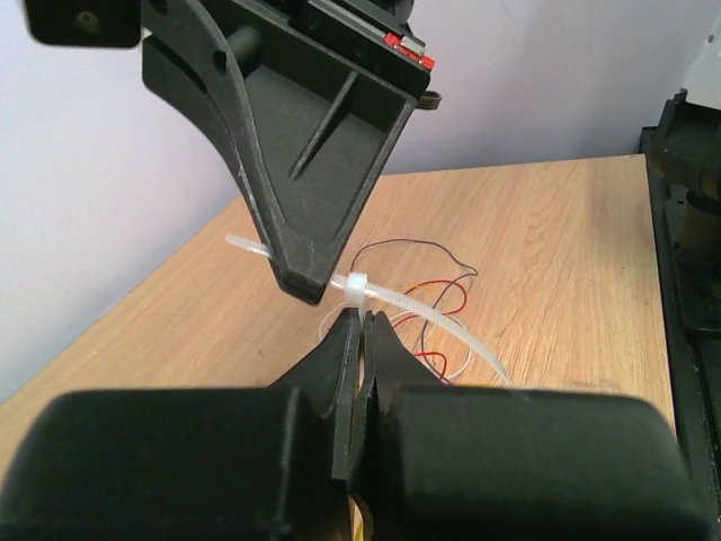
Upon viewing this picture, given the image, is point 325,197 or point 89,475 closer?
point 89,475

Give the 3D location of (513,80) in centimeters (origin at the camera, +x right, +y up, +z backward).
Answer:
(23.1, 29.0, -66.4)

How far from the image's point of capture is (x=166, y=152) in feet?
2.630

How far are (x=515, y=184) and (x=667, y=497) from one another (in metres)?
0.640

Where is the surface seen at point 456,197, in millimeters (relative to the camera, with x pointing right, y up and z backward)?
(138, 107, -637)

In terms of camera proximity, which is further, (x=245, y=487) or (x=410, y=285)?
(x=410, y=285)

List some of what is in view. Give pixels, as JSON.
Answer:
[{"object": "white zip tie", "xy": [428, 316]}]

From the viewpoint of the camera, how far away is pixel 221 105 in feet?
0.485

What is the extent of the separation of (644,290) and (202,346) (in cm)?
47.4

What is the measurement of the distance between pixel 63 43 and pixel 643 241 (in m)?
0.503

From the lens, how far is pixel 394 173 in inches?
33.01

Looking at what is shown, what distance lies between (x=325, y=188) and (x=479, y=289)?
0.360 metres

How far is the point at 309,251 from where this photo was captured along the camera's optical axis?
4.90 inches

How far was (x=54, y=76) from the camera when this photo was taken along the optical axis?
2.077 feet

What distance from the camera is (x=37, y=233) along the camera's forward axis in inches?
24.52

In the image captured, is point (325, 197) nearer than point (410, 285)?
Yes

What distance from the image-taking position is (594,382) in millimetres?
345

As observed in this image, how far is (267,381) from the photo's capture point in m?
0.448
